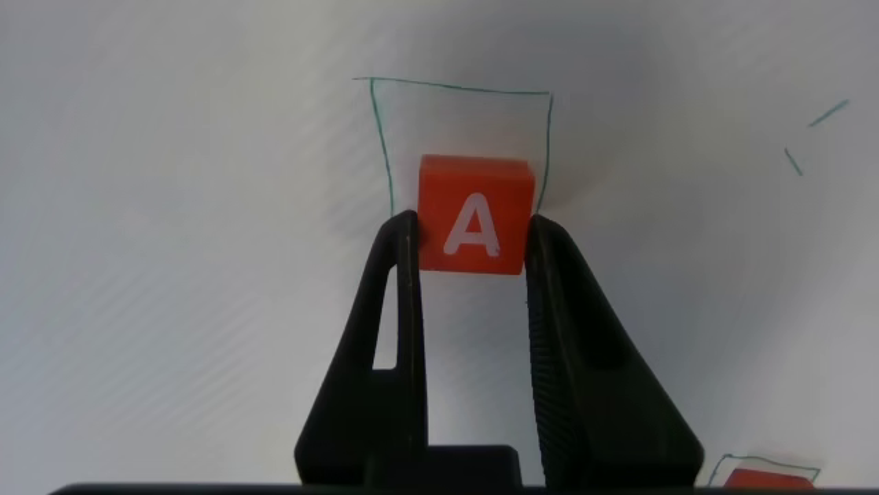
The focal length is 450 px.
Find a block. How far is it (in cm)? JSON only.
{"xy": [474, 190], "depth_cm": 10.9}
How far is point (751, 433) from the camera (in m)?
0.166
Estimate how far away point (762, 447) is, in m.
0.169
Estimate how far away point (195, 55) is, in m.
0.115
